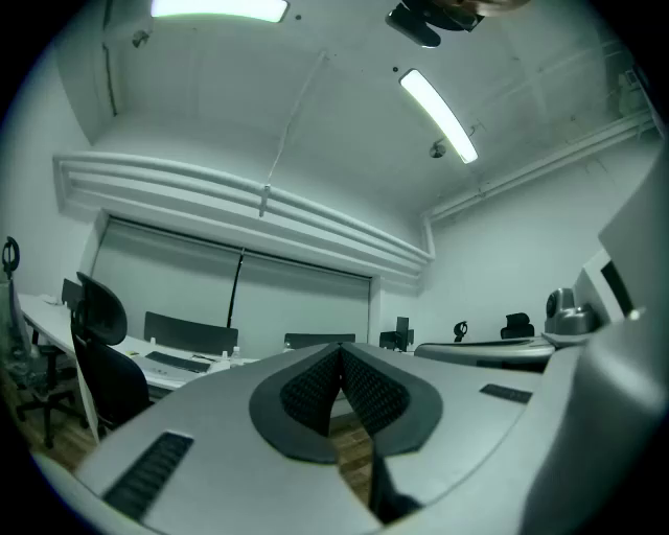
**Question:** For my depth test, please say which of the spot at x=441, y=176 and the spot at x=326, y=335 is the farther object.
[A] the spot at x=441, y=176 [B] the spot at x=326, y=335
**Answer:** [A] the spot at x=441, y=176

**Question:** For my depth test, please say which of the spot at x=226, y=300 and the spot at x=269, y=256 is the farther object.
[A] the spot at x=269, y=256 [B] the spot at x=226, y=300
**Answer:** [A] the spot at x=269, y=256

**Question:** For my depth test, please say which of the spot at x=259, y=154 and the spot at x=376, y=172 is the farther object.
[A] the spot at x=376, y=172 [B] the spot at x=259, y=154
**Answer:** [A] the spot at x=376, y=172

